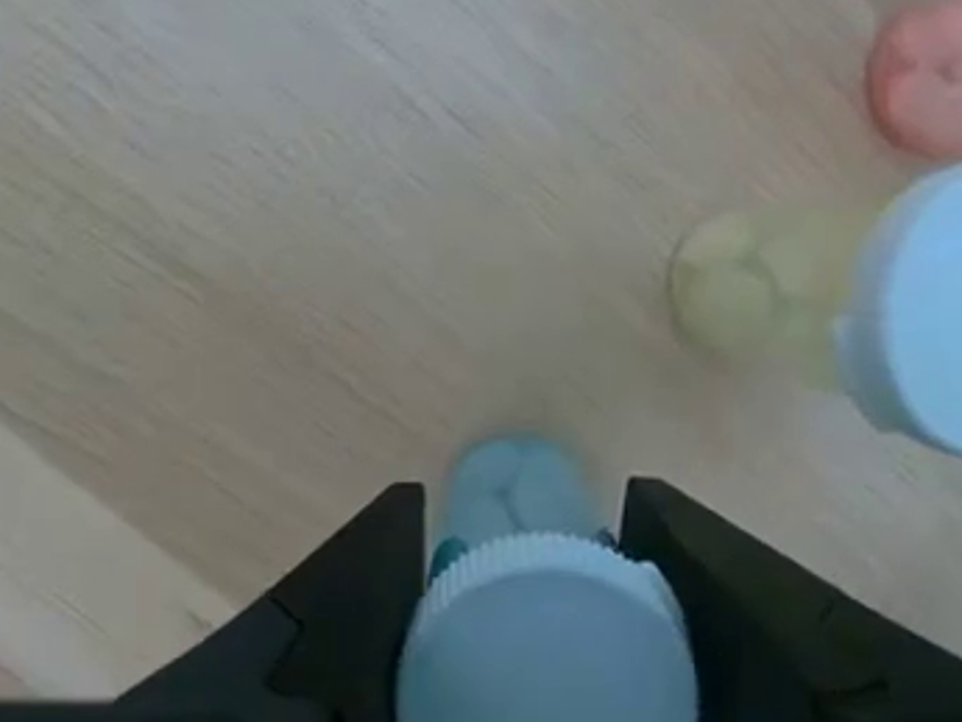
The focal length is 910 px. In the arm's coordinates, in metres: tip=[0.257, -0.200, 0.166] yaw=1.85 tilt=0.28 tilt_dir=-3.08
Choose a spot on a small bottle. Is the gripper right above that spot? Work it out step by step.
Small bottle: at (545, 670)
Spot straight below the gripper: (522, 530)
Gap right in the image ≈ -0.004 m
Gap up in the image ≈ -0.003 m
Image right, in the arm's axes = (cos(yaw), sin(yaw)) = (cos(1.85), sin(1.85)) = (-0.276, 0.961)
Image up, in the arm's axes = (-sin(yaw), cos(yaw)) = (-0.961, -0.276)
Move = gap right × image right + gap up × image up = -0.004 × (-0.276, 0.961) + (-0.003) × (-0.961, -0.276) = (0.004, -0.003) m
Target = tip + move = (0.257, -0.200) + (0.004, -0.003) = (0.261, -0.203) m
Length of the move = √(0.004² + (-0.003)²) = 0.005 m
Lined up (within 0.02 m)? 0.005 < 0.02, so yes
